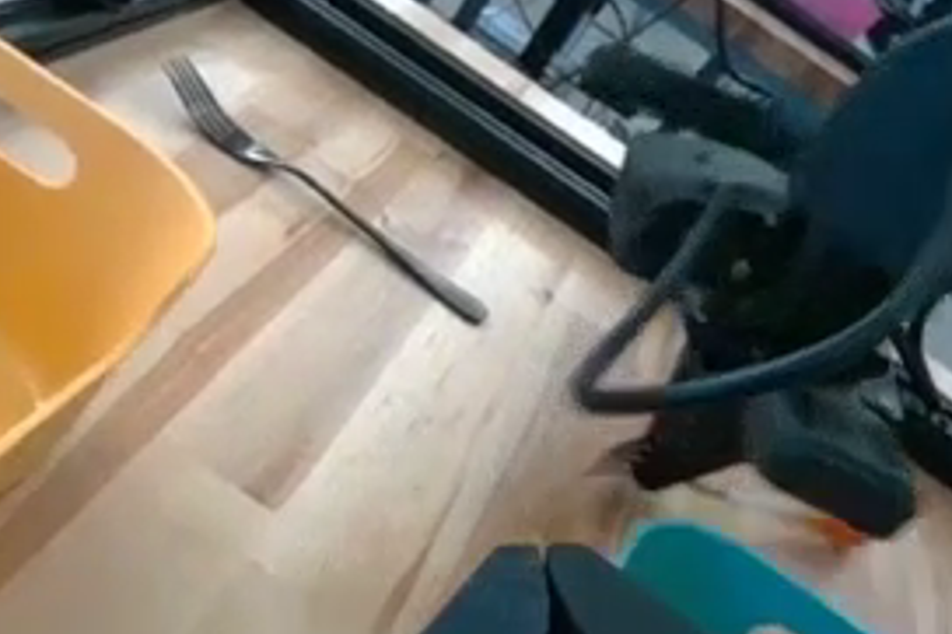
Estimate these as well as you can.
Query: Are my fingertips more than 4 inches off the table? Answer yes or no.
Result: Yes.
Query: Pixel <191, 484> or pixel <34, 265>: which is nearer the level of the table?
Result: It's pixel <191, 484>.
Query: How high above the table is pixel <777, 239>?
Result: Its height is 5.0 inches.
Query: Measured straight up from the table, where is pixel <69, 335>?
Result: Its height is 1.0 inches.
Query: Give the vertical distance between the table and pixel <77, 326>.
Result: Its height is 1.1 inches.
